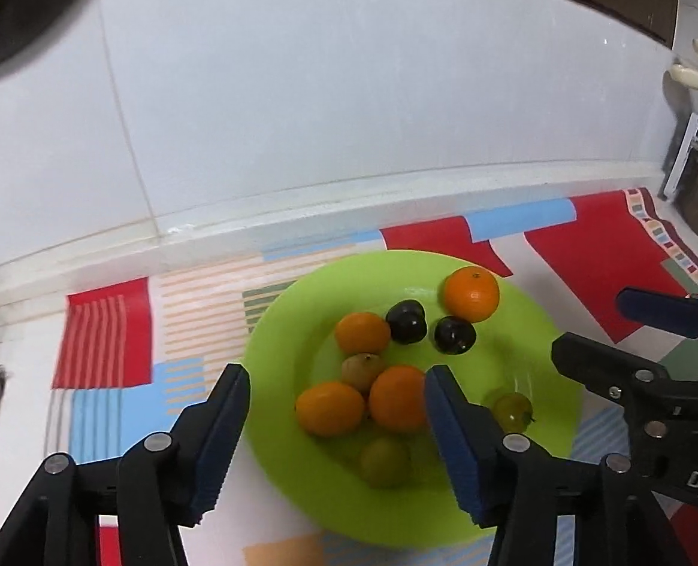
- Need depth of the surface at (613, 444) from the camera. Tell me briefly.
- Maybe 188 mm.
- Estimate how far from the lens the surface at (40, 321) is. Tell me briefly.
- I'd say 263 mm.
- For the log: distance between the surface at (40, 321) and the surface at (274, 545)? Tell me briefly.
- Just about 298 mm.
- Q: distance between the surface at (192, 46) and the surface at (498, 490)? Tell me briefly.
- They're about 273 mm apart.
- Depth of the surface at (192, 46) from the viewer? Tell me briefly.
- About 190 mm.
- Camera distance of the surface at (521, 343)? Tell me briefly.
- Somewhere near 239 mm.
